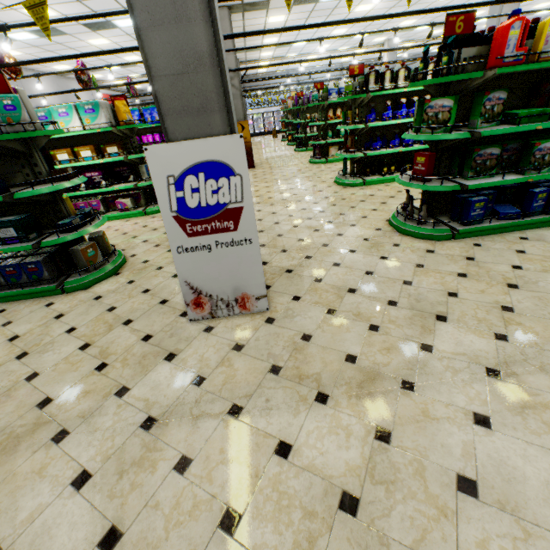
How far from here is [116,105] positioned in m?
5.77

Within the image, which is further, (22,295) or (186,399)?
(22,295)

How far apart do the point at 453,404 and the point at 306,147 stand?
14.0 meters

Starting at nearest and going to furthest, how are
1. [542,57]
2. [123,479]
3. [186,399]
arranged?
1. [123,479]
2. [186,399]
3. [542,57]

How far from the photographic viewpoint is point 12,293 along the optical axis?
12.0ft

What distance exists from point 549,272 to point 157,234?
5.88 m

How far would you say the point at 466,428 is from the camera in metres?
1.69

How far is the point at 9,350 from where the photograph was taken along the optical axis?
285 centimetres

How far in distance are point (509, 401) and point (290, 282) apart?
7.19 ft

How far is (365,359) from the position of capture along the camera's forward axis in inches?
87.6

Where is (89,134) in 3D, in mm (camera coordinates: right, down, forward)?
(-4233, -3211, 6285)

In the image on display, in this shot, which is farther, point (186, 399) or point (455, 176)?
point (455, 176)

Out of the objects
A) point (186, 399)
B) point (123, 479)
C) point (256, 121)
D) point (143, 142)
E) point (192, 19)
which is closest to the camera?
point (123, 479)

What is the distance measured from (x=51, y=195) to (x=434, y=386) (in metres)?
4.77

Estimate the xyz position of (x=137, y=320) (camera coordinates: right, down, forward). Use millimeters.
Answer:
(-1519, 500, 3047)

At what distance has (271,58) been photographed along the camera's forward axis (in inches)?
703

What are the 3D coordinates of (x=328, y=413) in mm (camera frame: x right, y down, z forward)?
(365, 943, 1869)

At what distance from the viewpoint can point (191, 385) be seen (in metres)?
2.20

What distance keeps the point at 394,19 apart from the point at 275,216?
1470cm

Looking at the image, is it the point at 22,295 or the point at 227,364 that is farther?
the point at 22,295

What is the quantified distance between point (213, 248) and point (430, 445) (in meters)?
2.23

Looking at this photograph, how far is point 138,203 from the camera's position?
6863mm

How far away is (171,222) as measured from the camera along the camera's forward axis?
256cm
